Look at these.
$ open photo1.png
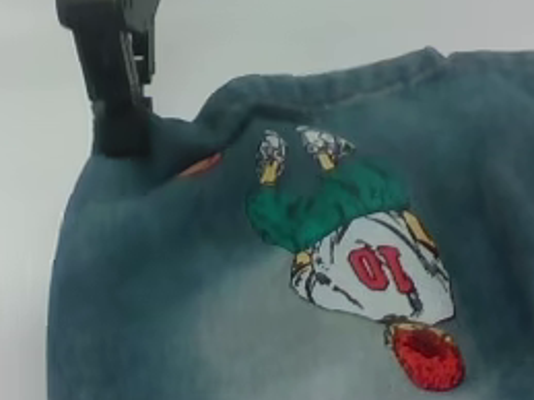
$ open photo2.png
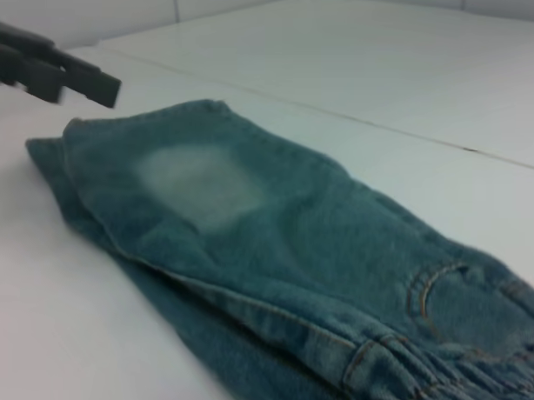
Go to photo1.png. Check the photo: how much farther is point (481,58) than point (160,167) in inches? 3.2
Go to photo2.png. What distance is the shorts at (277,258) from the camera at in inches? 13.6
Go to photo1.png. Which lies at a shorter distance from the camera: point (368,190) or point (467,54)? point (368,190)
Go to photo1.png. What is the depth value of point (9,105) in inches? 22.2
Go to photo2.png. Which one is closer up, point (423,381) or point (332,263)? point (423,381)
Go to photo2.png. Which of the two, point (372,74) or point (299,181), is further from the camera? point (372,74)
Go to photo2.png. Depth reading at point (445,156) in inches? 19.4
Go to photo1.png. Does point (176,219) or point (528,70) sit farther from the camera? point (528,70)
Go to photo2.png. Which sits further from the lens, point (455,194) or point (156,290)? point (455,194)
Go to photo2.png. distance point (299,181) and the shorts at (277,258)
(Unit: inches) 4.2
